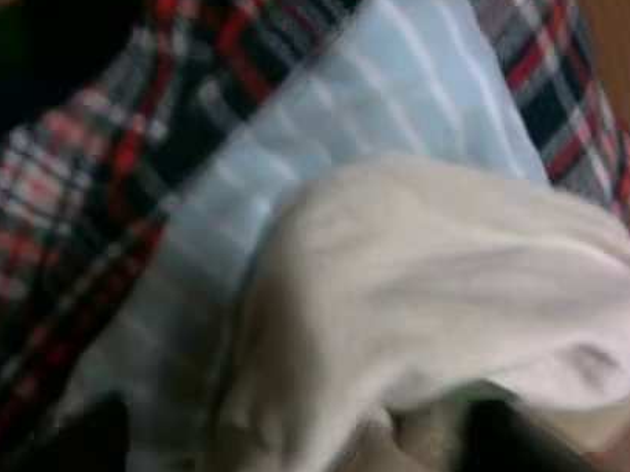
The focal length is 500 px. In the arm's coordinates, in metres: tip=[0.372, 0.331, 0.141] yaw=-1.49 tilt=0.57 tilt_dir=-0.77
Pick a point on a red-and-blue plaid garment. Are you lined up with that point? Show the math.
Red-and-blue plaid garment: pixel (14, 220)
Where the gripper would land: (303, 414)
Error right in the picture ≈ -0.052 m
Error up in the picture ≈ 0.033 m
Picture right, in the arm's axes = (cos(yaw), sin(yaw)) = (cos(-1.49), sin(-1.49)) = (0.081, -0.997)
Picture up, in the arm's axes = (-sin(yaw), cos(yaw)) = (0.997, 0.081)
Move = error right * picture right + error up * picture up = -0.052 * (0.081, -0.997) + 0.033 * (0.997, 0.081) = (0.029, 0.055) m
Goal = tip + move = (0.372, 0.331) + (0.029, 0.055) = (0.401, 0.386) m
Distance to move = sqrt(0.029^2 + 0.055^2) = 0.062 m
Lined up (within 0.02 m)? 0.062 >= 0.02, so no
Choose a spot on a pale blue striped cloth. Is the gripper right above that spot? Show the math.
Pale blue striped cloth: pixel (322, 129)
Where the gripper would land: (303, 414)
Error right in the picture ≈ 0.022 m
Error up in the picture ≈ 0.058 m
Picture right, in the arm's axes = (cos(yaw), sin(yaw)) = (cos(-1.49), sin(-1.49)) = (0.081, -0.997)
Picture up, in the arm's axes = (-sin(yaw), cos(yaw)) = (0.997, 0.081)
Move = error right * picture right + error up * picture up = 0.022 * (0.081, -0.997) + 0.058 * (0.997, 0.081) = (0.060, -0.017) m
Goal = tip + move = (0.372, 0.331) + (0.060, -0.017) = (0.432, 0.314) m
Distance to move = sqrt(0.060^2 + (-0.017)^2) = 0.062 m
Lined up (within 0.02 m)? 0.062 >= 0.02, so no
